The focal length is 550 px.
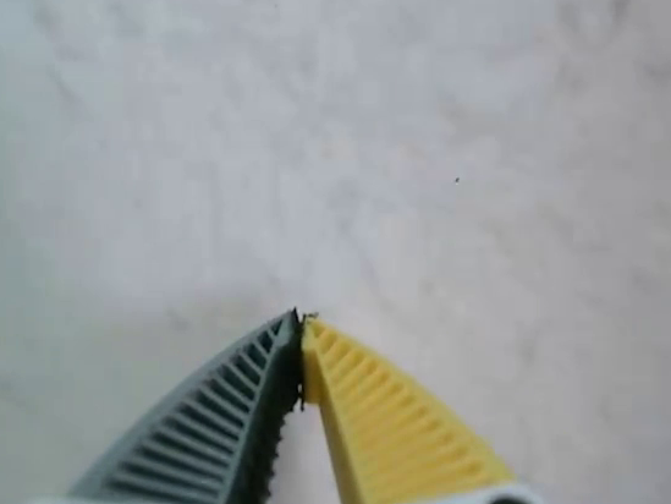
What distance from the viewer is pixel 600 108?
0.138 meters

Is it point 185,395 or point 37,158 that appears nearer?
point 185,395

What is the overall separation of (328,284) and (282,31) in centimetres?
7.1

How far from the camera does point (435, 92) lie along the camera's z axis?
0.144 m

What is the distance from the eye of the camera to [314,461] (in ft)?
0.449

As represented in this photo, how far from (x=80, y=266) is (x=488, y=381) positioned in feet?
0.360

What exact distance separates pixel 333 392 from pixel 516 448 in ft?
0.181

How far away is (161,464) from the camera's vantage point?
0.085 meters

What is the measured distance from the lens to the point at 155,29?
15.4cm

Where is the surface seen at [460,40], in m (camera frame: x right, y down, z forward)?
(0.033, -0.056, 0.145)

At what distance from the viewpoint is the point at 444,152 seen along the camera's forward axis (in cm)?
14.2

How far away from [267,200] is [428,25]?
0.208 ft

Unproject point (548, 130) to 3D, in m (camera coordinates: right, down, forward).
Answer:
(0.054, -0.031, 0.139)

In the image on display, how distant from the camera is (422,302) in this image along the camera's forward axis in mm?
138

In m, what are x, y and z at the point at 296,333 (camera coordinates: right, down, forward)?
(-0.009, 0.018, 0.123)

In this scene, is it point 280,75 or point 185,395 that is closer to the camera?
point 185,395

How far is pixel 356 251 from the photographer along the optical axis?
5.57 inches

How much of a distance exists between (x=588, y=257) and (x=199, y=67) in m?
0.113

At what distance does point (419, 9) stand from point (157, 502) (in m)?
0.130

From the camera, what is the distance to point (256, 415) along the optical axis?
0.320 feet
